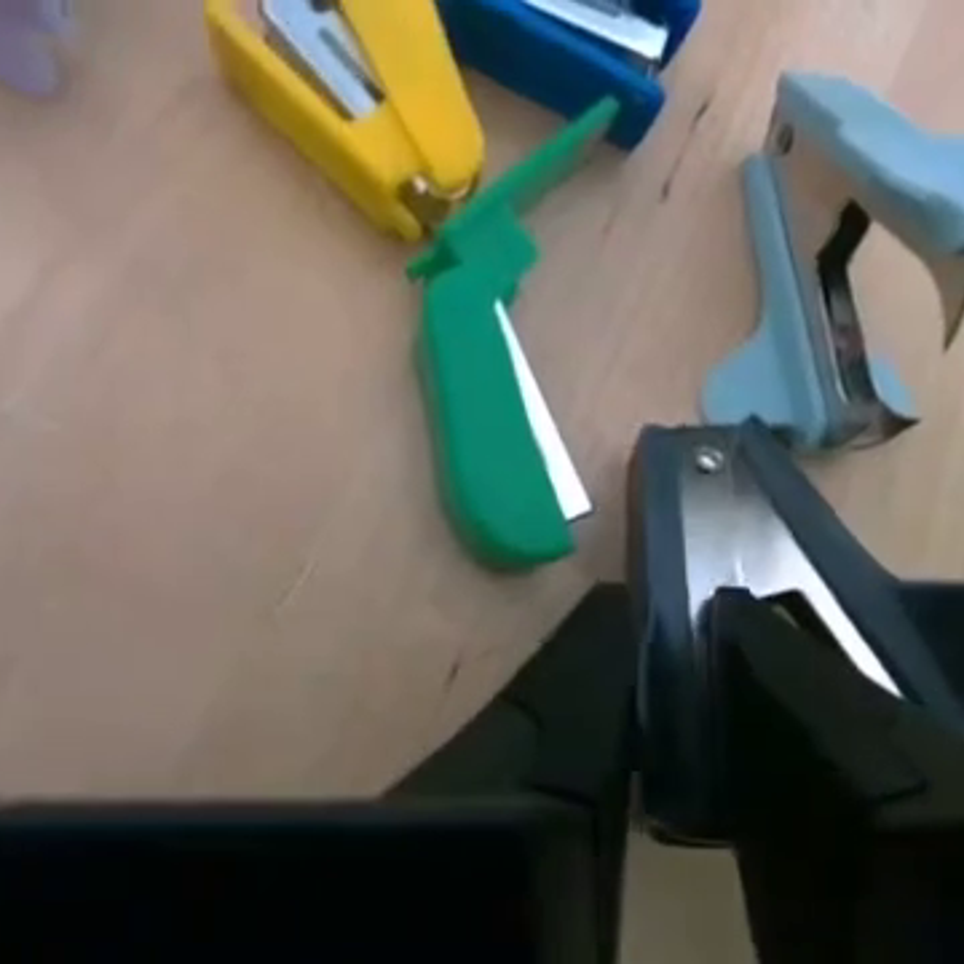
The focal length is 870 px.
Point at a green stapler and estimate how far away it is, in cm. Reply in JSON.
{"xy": [494, 403], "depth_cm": 11.0}
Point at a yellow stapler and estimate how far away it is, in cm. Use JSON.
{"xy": [346, 97], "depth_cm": 11.1}
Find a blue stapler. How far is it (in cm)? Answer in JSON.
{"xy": [577, 41], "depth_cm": 12.1}
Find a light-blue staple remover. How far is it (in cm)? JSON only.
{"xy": [922, 178], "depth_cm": 10.3}
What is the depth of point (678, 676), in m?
0.097
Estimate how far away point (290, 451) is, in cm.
11.6
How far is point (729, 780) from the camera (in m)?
0.091
